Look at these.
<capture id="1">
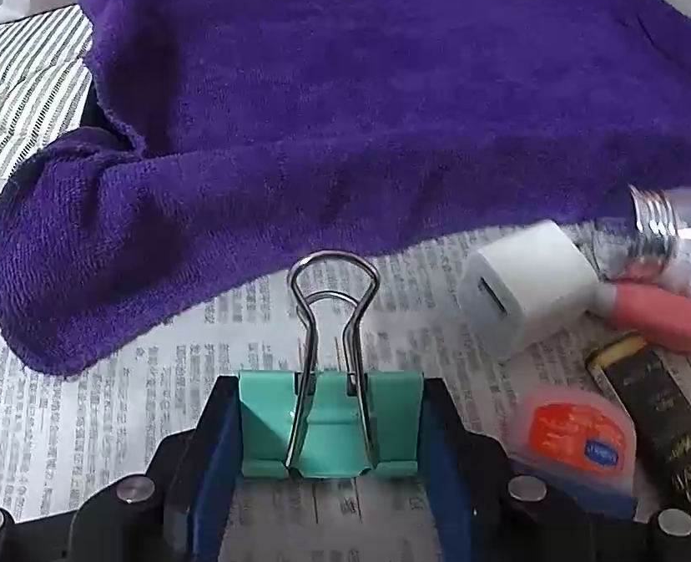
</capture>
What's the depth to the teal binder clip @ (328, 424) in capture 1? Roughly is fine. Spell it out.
Eleven centimetres.
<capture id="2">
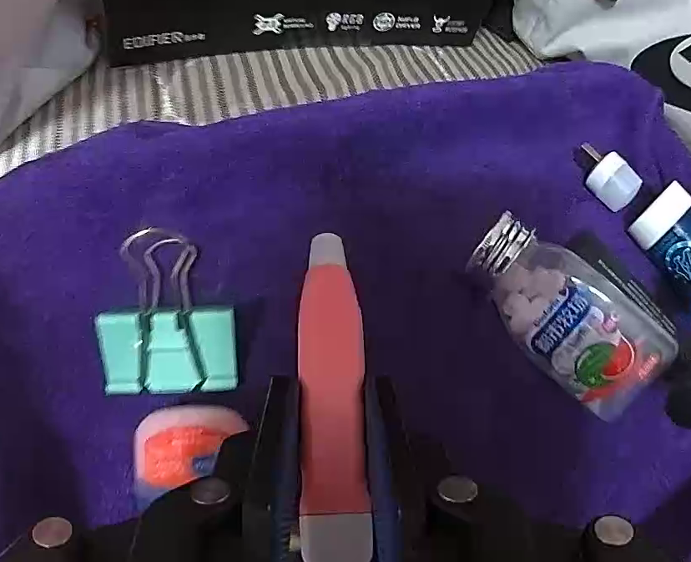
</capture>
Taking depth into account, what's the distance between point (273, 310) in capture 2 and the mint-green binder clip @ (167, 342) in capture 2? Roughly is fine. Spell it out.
Four centimetres.
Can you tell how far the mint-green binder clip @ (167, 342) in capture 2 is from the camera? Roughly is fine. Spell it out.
Fifteen centimetres.
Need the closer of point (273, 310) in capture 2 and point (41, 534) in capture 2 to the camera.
Point (41, 534) in capture 2.
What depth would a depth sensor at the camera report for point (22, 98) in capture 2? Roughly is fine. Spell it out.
Eighteen centimetres.
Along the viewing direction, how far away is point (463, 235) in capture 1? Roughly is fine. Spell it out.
Seventeen centimetres.
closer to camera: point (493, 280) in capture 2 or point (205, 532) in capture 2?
Point (205, 532) in capture 2.
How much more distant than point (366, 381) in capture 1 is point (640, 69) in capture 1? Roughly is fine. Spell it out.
Fourteen centimetres.
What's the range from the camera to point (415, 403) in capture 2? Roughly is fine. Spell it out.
Seventeen centimetres.
